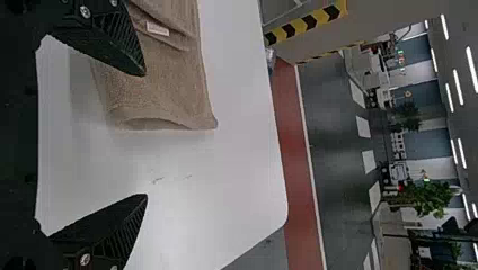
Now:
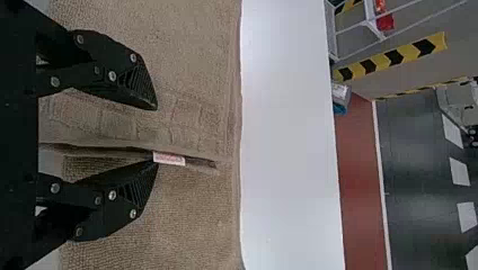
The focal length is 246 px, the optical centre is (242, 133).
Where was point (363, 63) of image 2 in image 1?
[284, 27]
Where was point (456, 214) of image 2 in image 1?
[361, 160]
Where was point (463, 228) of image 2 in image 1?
[367, 171]
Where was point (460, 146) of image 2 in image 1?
[363, 107]
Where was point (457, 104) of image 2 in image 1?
[359, 70]
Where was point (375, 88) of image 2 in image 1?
[296, 51]
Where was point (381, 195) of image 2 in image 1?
[307, 148]
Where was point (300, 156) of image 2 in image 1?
[241, 64]
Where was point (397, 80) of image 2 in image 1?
[313, 44]
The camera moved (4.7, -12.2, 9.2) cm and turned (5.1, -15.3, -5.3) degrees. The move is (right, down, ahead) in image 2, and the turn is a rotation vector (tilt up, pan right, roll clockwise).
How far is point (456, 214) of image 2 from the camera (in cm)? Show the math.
Same point in image 1: (361, 160)
Lens distortion: small
Without the rotation = (361, 160) rotated by (-5.1, 15.3, 5.3) degrees = (455, 207)
Parallax in y = 207 − 214 = -7 px, too small to triangulate
Estimated depth ≈ 481.8 cm
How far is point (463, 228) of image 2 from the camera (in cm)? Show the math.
Same point in image 1: (367, 171)
Lens distortion: small
Without the rotation = (367, 171) rotated by (-5.1, 15.3, 5.3) degrees = (463, 222)
Parallax in y = 222 − 228 = -6 px, too small to triangulate
Estimated depth ≈ 499.4 cm
